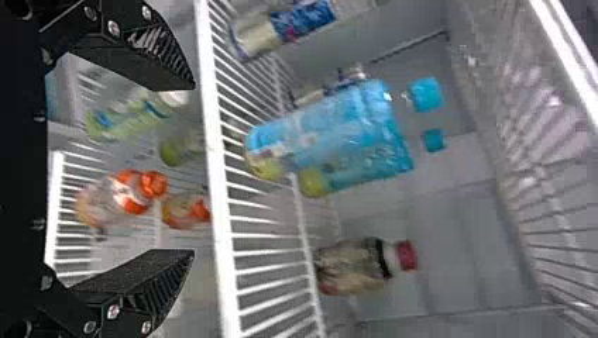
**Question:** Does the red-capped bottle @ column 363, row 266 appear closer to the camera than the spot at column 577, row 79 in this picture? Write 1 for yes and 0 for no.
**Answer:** 0

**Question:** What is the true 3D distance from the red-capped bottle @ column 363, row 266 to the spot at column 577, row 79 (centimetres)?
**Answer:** 27.7 centimetres

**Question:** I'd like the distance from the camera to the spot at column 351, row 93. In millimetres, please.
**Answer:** 298 millimetres

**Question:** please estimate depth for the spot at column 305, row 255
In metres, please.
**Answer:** 0.408 metres

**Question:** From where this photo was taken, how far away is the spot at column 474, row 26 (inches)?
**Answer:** 15.1 inches

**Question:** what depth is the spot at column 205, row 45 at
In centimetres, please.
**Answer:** 33.4 centimetres

